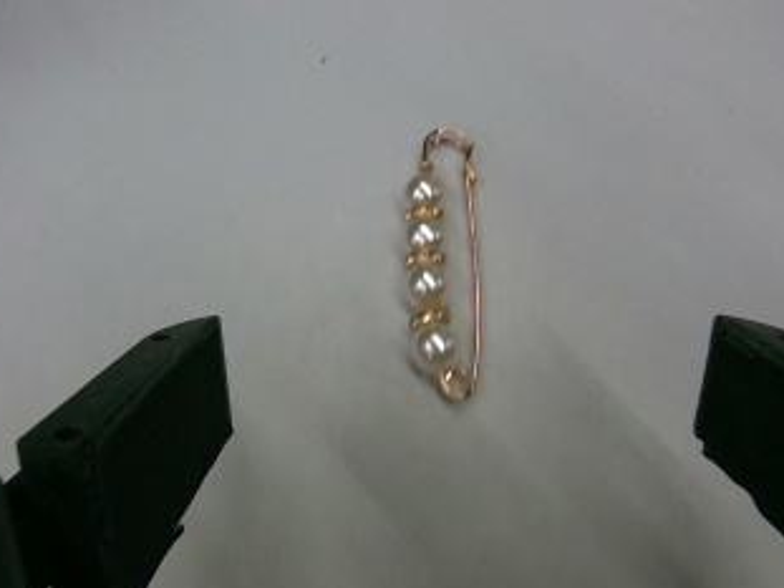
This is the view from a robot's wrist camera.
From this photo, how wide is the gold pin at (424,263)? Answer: Around 0.8 inches.
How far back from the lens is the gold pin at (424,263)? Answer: Around 5.3 inches.
